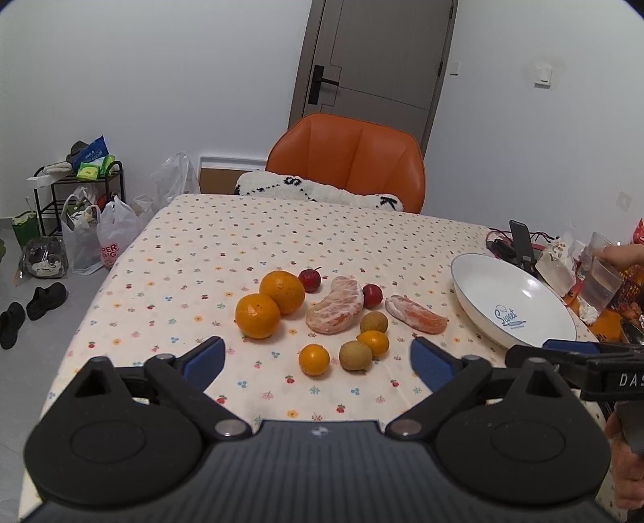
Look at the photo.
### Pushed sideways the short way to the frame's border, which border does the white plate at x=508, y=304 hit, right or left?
Right

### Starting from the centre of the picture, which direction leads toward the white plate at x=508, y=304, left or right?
Right

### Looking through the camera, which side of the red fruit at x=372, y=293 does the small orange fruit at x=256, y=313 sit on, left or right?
Left

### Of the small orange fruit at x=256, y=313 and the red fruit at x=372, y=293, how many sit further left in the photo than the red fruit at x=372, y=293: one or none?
One

